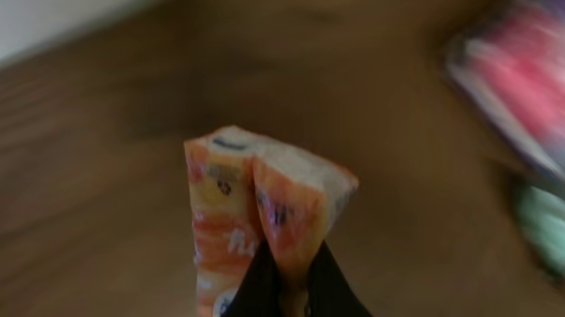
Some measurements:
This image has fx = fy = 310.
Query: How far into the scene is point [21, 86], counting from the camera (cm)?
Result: 22.3 centimeters
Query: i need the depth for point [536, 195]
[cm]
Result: 22.6 centimeters
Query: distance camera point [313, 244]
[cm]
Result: 8.0 centimeters
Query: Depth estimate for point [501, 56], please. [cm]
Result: 22.2 centimeters
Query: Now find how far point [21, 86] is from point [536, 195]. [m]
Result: 0.392 meters
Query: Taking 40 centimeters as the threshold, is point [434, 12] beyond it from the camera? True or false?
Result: False
